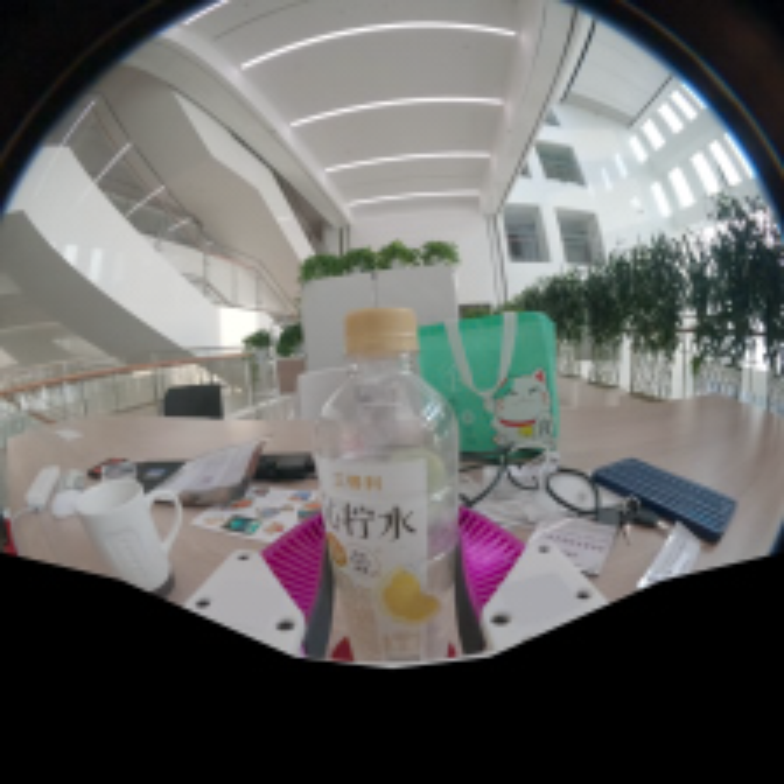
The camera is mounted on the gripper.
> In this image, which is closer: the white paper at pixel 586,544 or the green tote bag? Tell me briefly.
That would be the white paper.
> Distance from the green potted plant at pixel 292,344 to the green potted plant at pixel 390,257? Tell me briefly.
I get 1438 millimetres.
